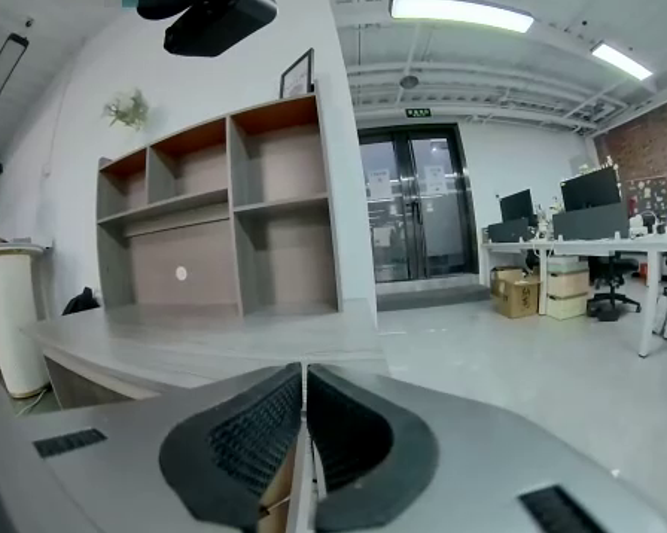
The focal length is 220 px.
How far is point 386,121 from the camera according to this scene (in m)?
3.066

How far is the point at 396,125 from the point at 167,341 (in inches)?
155.59

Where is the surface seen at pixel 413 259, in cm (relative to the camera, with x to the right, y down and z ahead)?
(124.2, -9.5, 344.1)

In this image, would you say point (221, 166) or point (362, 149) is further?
point (362, 149)

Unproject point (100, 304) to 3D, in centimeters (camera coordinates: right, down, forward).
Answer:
(-111.1, 21.2, 74.7)

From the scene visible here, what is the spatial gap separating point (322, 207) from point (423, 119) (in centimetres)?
359.5

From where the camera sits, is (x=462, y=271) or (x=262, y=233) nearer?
(x=262, y=233)

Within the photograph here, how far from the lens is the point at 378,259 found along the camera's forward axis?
3475 mm

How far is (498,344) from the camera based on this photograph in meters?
1.768

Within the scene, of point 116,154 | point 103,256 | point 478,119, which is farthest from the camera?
point 478,119

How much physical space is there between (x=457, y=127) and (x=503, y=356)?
3.433 m

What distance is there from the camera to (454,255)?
11.179ft

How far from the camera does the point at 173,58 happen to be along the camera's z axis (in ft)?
2.081

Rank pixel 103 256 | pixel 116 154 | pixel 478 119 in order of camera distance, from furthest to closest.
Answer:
pixel 478 119, pixel 116 154, pixel 103 256

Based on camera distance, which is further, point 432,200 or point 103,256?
point 432,200

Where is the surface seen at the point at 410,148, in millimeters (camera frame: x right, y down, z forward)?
(1256, -1851, 3231)

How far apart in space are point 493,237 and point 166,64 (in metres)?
3.876

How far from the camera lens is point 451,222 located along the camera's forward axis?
334.5cm

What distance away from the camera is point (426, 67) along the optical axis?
1877 mm

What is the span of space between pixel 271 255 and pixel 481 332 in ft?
7.557

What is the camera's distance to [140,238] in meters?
0.729

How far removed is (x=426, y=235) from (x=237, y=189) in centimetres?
329.8

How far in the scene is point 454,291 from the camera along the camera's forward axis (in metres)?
3.329
